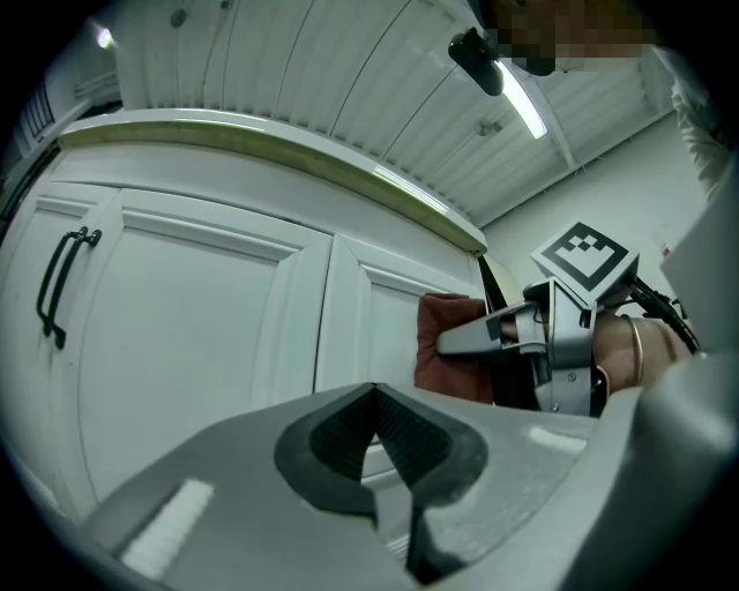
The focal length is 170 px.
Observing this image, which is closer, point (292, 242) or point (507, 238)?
point (292, 242)

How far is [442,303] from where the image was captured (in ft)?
0.574

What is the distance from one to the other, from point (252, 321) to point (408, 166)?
267.1cm

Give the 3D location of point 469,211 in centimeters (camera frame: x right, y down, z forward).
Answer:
(170.4, -144.9, 257.2)

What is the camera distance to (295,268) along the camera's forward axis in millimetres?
164

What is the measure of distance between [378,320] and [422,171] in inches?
104.51

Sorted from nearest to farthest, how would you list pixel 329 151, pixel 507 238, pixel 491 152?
1. pixel 329 151
2. pixel 491 152
3. pixel 507 238

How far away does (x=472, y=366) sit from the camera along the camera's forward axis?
0.506 feet

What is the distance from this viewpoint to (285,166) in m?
0.195

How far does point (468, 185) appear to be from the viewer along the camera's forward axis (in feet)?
6.951

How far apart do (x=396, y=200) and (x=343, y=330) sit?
0.219 metres

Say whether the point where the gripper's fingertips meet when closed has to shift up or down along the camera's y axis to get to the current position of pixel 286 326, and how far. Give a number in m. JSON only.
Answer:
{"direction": "up", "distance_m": 0.027}

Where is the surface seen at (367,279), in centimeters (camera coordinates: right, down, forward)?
(-0.2, -1.9, 20.0)

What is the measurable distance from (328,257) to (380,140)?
7.993 feet

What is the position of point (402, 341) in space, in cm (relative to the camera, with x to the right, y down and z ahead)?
(4.0, 5.5, 20.6)

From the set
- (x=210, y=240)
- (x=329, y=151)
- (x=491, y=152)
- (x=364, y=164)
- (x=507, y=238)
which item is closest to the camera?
(x=210, y=240)

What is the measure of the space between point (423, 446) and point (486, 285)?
6.777ft

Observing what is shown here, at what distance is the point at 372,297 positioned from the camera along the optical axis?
201 mm

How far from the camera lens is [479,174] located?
1.912 meters

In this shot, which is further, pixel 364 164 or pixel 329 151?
pixel 364 164

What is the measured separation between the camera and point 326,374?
0.147 m

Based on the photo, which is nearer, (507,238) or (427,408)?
(427,408)

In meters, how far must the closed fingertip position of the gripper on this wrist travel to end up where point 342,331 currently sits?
0.069

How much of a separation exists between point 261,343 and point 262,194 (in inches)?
6.62

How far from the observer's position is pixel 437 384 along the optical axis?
0.155 metres

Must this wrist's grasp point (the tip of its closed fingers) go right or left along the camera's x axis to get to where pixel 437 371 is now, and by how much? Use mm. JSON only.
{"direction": "right", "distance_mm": 60}

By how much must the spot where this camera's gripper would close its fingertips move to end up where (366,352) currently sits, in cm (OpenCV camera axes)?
(-1.1, 0.5, 6.5)
